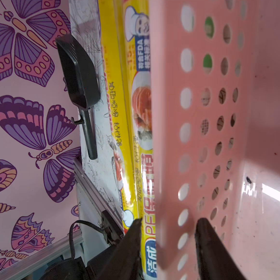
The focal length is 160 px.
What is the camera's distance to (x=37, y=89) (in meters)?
0.448

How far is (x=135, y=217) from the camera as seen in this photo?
16.0 cm

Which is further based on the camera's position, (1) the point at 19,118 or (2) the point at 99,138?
(1) the point at 19,118

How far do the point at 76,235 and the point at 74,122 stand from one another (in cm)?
49.0

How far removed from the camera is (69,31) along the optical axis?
1.439 feet

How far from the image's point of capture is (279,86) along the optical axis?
8.9 centimetres

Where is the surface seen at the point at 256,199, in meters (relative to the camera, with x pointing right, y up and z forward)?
(0.090, -0.043, 0.113)

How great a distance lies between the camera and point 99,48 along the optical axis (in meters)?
0.278

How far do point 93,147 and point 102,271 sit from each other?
312 mm

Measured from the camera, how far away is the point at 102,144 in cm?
33.6

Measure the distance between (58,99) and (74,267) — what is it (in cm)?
36.7

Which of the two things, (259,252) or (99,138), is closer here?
(259,252)

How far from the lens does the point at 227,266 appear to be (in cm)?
5.8

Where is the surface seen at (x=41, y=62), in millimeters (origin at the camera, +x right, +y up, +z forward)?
(-227, 173, 432)

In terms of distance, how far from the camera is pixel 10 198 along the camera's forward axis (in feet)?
1.666

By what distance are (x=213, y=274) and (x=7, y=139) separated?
52.1cm
